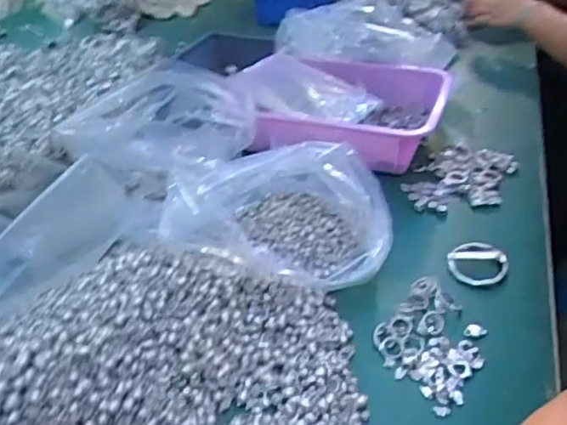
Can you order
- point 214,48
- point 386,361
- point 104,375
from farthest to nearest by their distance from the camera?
point 214,48 → point 386,361 → point 104,375

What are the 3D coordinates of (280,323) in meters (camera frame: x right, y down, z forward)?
(-0.003, 0.103, 0.539)

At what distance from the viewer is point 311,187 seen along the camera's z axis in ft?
2.176

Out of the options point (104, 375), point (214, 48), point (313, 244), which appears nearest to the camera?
point (104, 375)

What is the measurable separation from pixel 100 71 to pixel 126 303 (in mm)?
627

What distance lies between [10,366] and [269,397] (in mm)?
204

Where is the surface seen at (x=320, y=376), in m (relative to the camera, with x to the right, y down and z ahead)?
(0.031, 0.140, 0.494)

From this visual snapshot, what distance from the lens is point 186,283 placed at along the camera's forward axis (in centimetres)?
53.5

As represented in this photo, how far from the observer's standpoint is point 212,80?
73.0cm

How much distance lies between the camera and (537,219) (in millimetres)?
659

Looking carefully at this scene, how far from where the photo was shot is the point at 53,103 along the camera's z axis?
3.084 ft

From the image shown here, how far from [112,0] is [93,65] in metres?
0.194

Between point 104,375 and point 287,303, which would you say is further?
point 287,303

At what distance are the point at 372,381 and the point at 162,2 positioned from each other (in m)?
1.004

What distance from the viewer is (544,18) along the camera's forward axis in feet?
2.931

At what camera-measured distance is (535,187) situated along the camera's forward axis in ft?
2.324

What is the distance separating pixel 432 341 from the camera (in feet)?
1.719

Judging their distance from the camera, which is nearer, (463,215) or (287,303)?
(287,303)

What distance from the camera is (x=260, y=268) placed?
563 mm

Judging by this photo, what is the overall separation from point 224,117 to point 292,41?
0.197 metres

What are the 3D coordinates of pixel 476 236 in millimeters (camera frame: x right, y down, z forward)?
(211, 26, 633)

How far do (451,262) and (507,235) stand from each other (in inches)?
3.39
